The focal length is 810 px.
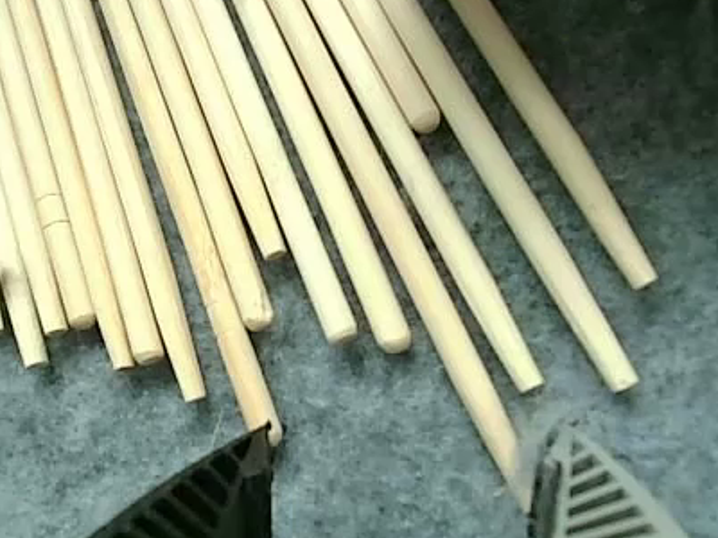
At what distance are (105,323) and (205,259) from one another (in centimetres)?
2.3

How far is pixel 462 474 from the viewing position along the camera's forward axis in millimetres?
134

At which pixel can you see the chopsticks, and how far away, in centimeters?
(264,173), 14.7 centimeters

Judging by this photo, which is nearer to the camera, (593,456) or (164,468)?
(593,456)

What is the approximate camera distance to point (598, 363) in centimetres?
13.1

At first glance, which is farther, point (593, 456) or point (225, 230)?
point (225, 230)

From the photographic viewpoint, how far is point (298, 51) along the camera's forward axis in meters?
0.15

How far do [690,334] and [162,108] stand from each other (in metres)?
0.10

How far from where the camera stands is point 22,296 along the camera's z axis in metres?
0.15

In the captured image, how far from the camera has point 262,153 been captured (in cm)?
14.8

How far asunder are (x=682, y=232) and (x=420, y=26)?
5.7 centimetres

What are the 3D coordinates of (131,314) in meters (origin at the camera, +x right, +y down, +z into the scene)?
(-0.042, 0.008, 0.146)

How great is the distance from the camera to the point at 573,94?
14.4cm

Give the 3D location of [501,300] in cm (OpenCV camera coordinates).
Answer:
(2.4, 0.5, 13.7)

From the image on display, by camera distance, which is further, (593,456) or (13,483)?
(13,483)

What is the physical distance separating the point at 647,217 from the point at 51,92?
113 millimetres

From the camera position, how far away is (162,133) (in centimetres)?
15.3

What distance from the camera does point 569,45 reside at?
0.14 metres
